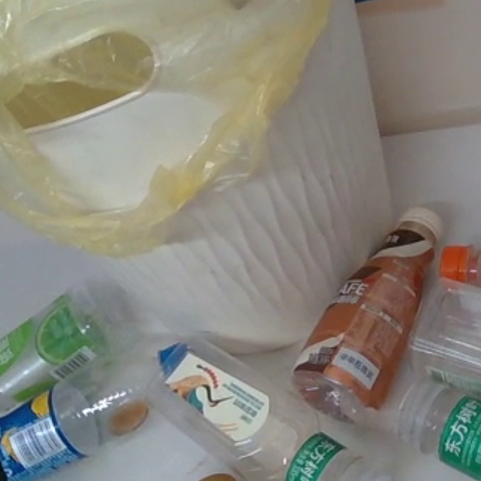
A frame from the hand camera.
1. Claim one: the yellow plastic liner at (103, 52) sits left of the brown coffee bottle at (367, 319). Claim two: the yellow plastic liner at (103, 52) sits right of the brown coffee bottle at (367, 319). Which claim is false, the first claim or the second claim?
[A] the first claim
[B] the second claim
B
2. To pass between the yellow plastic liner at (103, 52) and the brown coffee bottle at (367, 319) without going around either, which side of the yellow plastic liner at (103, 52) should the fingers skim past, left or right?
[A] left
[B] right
B
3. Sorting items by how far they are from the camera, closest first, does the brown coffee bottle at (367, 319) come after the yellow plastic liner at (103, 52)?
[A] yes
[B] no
A
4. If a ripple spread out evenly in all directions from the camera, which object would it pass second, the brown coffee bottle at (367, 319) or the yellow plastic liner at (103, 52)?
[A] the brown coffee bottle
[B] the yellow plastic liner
A
